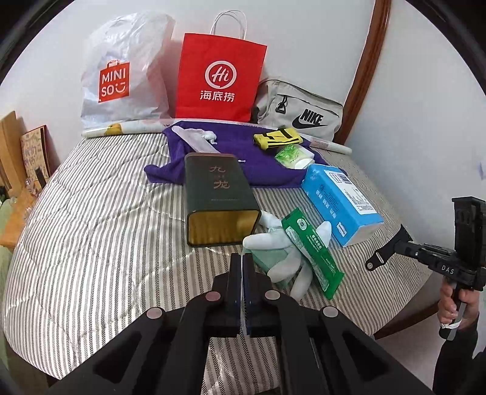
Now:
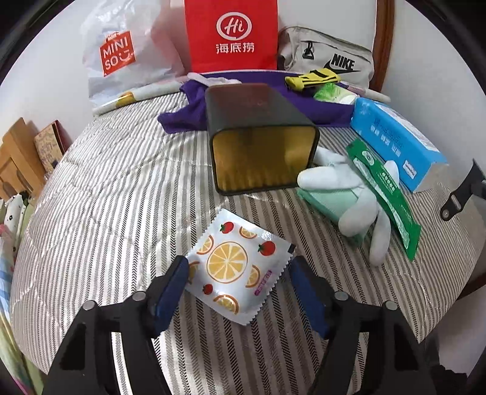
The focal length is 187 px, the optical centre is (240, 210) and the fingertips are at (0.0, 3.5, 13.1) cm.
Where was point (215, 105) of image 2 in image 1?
[192, 178]
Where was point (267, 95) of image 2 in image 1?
[231, 174]
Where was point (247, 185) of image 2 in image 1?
[208, 241]
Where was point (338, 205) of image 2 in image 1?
[271, 260]
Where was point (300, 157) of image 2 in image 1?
[248, 225]
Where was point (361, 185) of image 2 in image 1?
[292, 246]
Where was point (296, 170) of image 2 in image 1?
[244, 234]
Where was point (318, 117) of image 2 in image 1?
[272, 181]
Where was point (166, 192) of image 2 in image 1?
[151, 239]
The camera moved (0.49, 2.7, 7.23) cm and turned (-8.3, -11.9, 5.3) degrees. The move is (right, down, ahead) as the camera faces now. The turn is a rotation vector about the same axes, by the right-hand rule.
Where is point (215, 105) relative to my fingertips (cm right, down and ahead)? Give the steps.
In image 1: (192, 178)
Lens distortion: too large to triangulate
Depth by eye ≈ 13.7 cm
Right of the camera ≈ -2.1 cm
Down from the camera ≈ -8.7 cm
From the fingertips = (right, down, depth) - fingertips = (-2.1, -8.7, 13.7) - (0.0, 3.5, 13.1) = (-2.1, -12.2, 0.6) cm
Between the fingers? no
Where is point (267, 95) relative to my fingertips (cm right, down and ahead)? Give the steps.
In image 1: (231, 174)
Lens distortion: too large to triangulate
Depth by eye ≈ 14.9 cm
Right of the camera ≈ 2.6 cm
Down from the camera ≈ -10.6 cm
From the fingertips = (right, down, depth) - fingertips = (2.6, -10.6, 14.9) - (0.0, 3.5, 13.1) = (2.6, -14.1, 1.8) cm
Between the fingers? no
